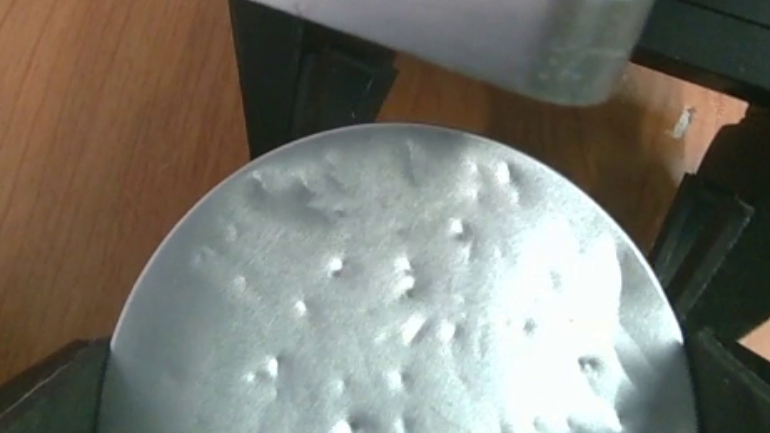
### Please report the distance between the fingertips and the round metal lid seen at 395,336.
0.008 meters

